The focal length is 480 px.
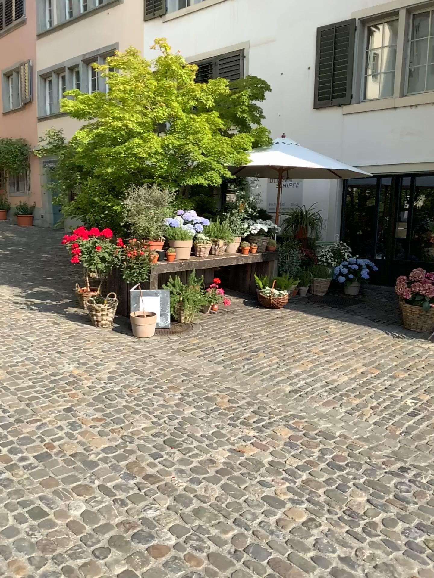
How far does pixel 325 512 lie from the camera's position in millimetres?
2371

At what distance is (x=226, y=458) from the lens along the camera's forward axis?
2812 mm

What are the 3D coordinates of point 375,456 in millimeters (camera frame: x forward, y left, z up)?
(2967, -970, -1042)

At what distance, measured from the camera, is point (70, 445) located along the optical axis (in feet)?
9.32

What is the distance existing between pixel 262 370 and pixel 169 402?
116 cm

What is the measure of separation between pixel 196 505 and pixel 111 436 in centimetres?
85

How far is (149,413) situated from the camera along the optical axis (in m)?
3.33

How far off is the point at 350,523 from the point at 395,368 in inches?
107

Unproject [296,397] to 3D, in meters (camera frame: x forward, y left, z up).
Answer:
(3.82, -0.62, -0.87)

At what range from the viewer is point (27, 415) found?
3184 millimetres

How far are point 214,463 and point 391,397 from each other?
74.0 inches

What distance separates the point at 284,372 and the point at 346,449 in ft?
4.62

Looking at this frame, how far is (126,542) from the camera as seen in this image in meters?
2.08

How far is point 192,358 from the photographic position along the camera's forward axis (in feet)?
15.0

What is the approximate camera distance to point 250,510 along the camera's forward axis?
7.72ft

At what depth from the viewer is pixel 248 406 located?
11.7 ft

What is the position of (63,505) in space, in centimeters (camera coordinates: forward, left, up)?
(229, 74, -104)
